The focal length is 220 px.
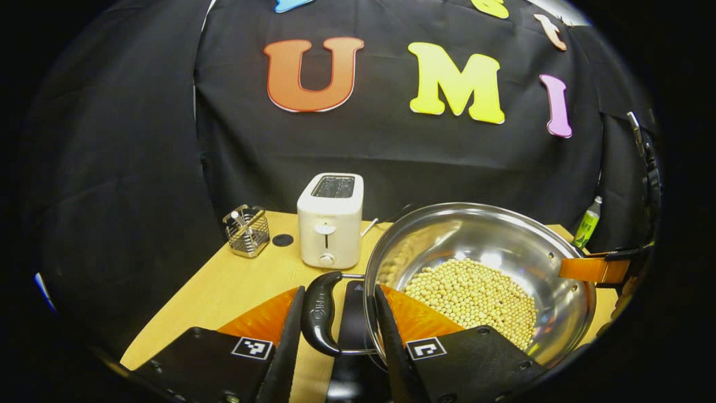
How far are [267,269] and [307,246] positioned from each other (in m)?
0.104

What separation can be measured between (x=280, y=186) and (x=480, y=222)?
0.591m

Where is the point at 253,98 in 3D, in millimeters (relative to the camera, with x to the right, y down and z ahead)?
(-320, -359, 549)

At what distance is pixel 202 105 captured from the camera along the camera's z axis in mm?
526

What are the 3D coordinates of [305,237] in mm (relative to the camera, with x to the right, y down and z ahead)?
(-99, 79, 400)

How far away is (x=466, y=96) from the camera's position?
573mm

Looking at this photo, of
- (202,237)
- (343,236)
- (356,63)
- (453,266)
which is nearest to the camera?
(453,266)

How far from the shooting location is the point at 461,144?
2.068 ft

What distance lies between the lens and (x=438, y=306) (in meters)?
0.191

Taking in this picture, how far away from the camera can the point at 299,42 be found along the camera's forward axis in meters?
0.488

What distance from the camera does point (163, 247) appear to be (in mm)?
485

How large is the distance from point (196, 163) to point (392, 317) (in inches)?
29.92

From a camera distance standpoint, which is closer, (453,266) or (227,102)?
(453,266)

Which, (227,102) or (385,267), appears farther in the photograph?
(227,102)

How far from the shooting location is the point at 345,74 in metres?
0.550

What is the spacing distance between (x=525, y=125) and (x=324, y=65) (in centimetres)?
72.2

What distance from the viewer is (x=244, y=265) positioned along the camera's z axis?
39.7 cm

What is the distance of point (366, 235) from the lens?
57.6 cm

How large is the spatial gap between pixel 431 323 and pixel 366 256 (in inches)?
15.80

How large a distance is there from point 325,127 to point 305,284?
48.9cm

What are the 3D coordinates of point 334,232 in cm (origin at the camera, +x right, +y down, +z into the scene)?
(-4.3, 6.3, 38.8)

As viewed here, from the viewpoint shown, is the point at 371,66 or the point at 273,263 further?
the point at 371,66

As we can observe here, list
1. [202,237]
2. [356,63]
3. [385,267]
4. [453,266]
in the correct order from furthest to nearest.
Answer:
1. [202,237]
2. [356,63]
3. [453,266]
4. [385,267]
